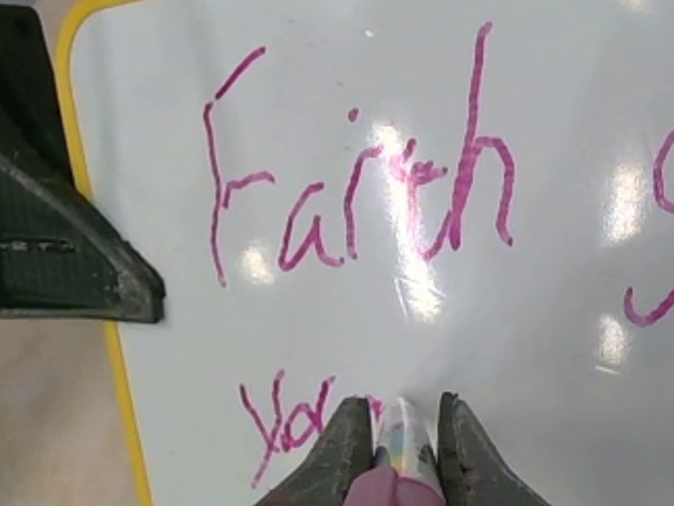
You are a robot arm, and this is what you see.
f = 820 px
Looking at this photo, what's the depth of the spot at pixel (432, 154)? Use a full sentence.
Answer:
The distance between the lens and the spot at pixel (432, 154) is 200 millimeters.
What's the camera depth reading for the spot at pixel (285, 312)? Use a full sentence.
Answer:
The depth of the spot at pixel (285, 312) is 238 millimeters.
Give an estimate of the distance between the spot at pixel (475, 92) and the spot at pixel (436, 158). Use a full sentence.
Answer:
In the real scene, the spot at pixel (475, 92) and the spot at pixel (436, 158) are separated by 19 millimeters, point to point.
Estimate the camera's range to the spot at pixel (475, 92). Use a full sentence.
Answer:
Relative to the camera, the spot at pixel (475, 92) sits at a depth of 190 millimeters.
